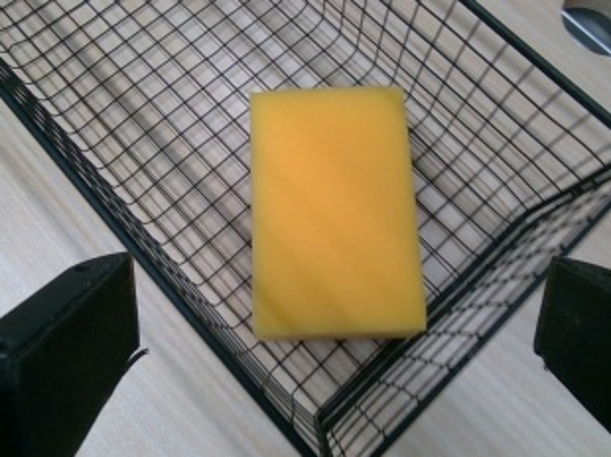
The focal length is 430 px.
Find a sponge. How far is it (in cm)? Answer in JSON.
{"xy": [334, 209], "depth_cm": 16.5}
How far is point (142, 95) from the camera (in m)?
0.230
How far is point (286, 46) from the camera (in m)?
0.237
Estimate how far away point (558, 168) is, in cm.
22.1
